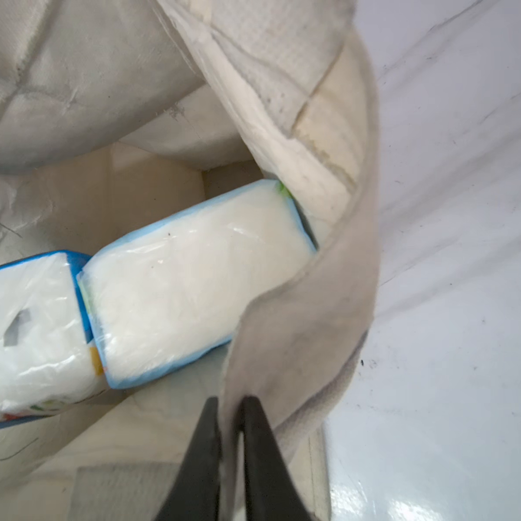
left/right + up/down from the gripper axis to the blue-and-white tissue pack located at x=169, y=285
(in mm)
27 mm left / 20 mm up
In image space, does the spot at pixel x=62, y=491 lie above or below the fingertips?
below
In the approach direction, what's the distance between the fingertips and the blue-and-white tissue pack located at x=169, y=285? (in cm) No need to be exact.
4 cm
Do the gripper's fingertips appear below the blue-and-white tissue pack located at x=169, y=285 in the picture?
yes
